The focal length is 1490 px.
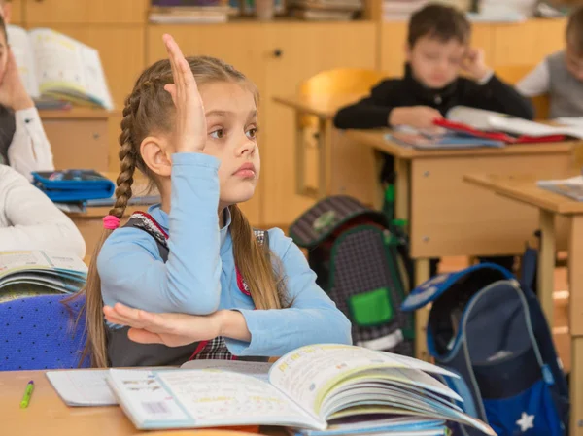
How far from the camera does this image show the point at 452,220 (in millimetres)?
4605

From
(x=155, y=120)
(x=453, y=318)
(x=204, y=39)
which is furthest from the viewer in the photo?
(x=204, y=39)

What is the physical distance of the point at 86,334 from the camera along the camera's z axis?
2016 millimetres

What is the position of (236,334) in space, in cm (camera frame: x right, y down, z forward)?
(-6, 14, 173)

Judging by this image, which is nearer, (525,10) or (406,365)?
(406,365)

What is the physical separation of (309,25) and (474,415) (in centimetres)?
418

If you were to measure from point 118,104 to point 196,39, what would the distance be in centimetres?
53

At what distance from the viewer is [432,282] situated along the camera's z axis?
3.70m

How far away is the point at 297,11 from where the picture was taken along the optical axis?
25.1 feet

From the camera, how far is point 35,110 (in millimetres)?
4023

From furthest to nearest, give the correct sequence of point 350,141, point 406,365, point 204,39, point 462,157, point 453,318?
point 204,39
point 350,141
point 462,157
point 453,318
point 406,365

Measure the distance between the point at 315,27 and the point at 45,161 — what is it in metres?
3.63

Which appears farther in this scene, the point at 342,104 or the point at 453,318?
the point at 342,104

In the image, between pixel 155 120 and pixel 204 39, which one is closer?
pixel 155 120

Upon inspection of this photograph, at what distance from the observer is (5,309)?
199 cm

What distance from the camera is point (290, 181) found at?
7556mm

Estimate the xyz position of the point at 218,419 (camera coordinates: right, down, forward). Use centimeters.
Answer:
(-7, 18, 132)

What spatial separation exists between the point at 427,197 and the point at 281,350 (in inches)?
111

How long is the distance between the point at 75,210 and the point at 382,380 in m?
1.97

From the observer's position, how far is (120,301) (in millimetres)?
1865

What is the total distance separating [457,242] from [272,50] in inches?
116

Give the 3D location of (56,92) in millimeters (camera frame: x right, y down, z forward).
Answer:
(-757, -404, 4805)

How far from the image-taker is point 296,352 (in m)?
1.60
